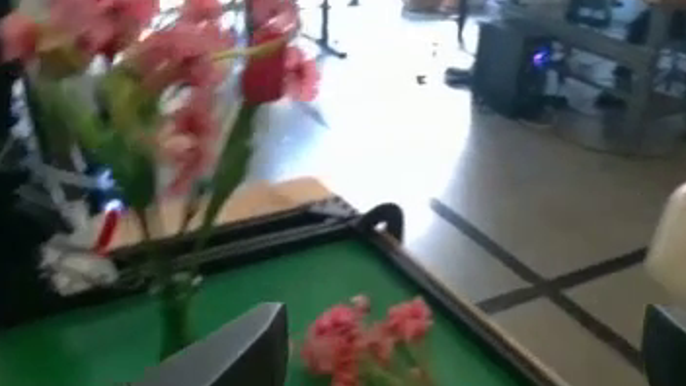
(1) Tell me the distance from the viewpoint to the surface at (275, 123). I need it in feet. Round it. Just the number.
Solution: 11
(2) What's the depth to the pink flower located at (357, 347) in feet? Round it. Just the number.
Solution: 2
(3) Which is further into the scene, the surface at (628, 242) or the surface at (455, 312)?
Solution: surface at (628, 242)
